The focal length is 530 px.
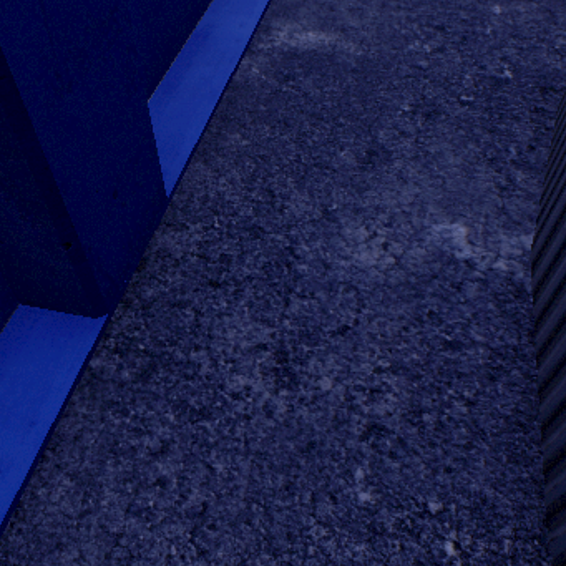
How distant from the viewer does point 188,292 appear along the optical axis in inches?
110

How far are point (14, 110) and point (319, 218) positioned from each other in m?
1.81

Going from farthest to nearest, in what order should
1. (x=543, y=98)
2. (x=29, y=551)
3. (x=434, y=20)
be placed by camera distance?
(x=434, y=20), (x=543, y=98), (x=29, y=551)

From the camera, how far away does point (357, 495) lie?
210 centimetres

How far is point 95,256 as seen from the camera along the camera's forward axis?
2424mm

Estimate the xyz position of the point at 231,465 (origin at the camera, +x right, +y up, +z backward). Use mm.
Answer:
(-223, -778, -2166)

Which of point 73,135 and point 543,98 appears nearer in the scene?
point 73,135

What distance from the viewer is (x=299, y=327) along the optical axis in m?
2.66

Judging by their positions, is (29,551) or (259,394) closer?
(29,551)

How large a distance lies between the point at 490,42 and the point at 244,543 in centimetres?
414

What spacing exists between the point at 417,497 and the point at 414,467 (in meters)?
0.12

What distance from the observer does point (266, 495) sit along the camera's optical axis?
2.09 metres

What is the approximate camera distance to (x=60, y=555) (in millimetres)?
1895

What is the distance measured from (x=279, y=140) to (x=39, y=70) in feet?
6.64

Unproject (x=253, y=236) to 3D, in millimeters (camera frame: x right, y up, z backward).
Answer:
(-188, 251, -3085)

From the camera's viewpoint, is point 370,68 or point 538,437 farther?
point 370,68

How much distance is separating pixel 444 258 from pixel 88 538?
2222 millimetres

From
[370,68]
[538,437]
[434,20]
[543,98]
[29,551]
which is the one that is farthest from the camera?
[434,20]

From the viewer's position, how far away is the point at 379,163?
352 cm

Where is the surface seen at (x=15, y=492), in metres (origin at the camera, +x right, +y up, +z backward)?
(-1.11, -0.87, -2.01)

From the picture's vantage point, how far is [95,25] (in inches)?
86.0

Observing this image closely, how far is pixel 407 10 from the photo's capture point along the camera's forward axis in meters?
4.87

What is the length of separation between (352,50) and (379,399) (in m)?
3.10
